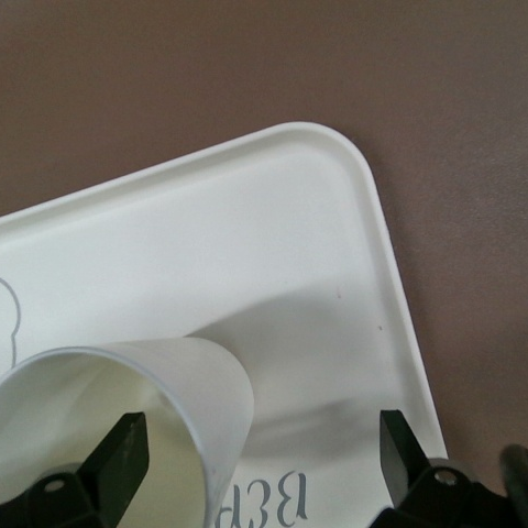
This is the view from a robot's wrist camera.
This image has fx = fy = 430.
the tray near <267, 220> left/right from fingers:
right: 0.1 centimetres
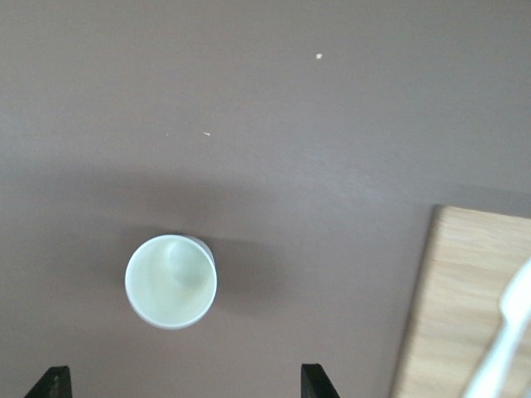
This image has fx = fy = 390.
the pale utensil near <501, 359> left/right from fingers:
right: 28.2 centimetres
